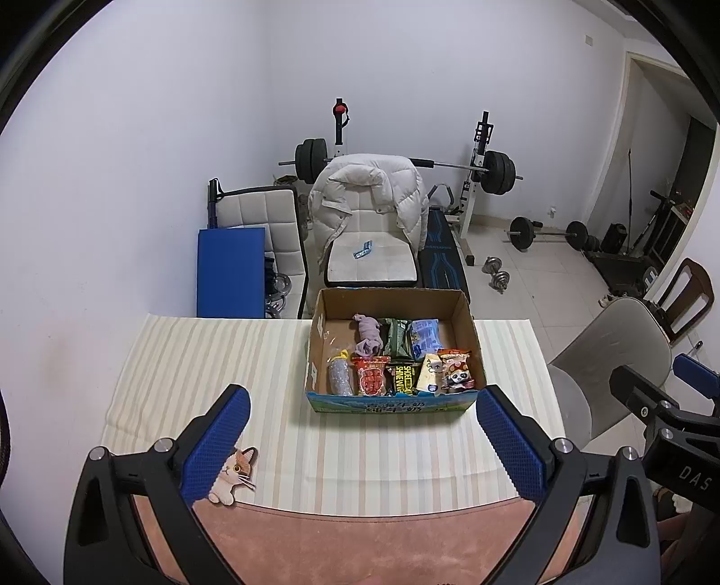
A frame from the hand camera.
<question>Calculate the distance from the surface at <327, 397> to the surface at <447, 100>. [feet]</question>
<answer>around 6.5 ft</answer>
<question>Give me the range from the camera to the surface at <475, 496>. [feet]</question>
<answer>around 1.3 ft</answer>
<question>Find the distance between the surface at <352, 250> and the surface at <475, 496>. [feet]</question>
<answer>around 3.8 ft</answer>
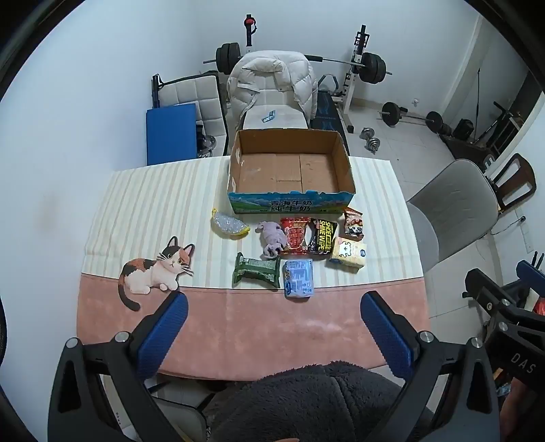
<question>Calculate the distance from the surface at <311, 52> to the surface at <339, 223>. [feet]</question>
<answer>around 6.1 ft</answer>
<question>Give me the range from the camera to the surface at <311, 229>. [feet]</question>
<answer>around 1.9 ft</answer>
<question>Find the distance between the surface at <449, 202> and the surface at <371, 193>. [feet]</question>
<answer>around 1.7 ft</answer>
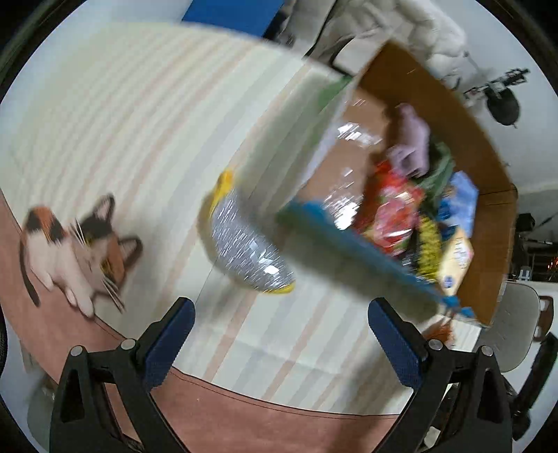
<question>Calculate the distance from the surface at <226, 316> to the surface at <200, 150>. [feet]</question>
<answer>around 0.6 ft</answer>
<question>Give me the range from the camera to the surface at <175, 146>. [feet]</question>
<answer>around 0.7 ft</answer>
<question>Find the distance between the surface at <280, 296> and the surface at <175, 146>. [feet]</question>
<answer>around 0.7 ft</answer>
